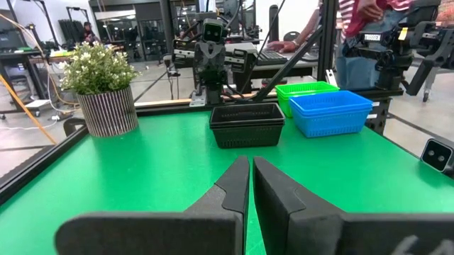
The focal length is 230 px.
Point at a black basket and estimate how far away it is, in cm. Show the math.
Location: (246, 125)
Edge pixels: (211, 127), (284, 123)
Apparent span = sqrt((284 - 211)**2 + (127 - 123)**2) = 73 px
Real span ~ 14.7 cm
Distance = focal length * real span / apparent span = 230 * 14.7 / 73 = 46.3 cm
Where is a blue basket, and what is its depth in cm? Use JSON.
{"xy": [330, 113], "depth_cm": 48.0}
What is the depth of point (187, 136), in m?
0.569
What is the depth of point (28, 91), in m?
3.330
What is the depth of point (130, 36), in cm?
385.8
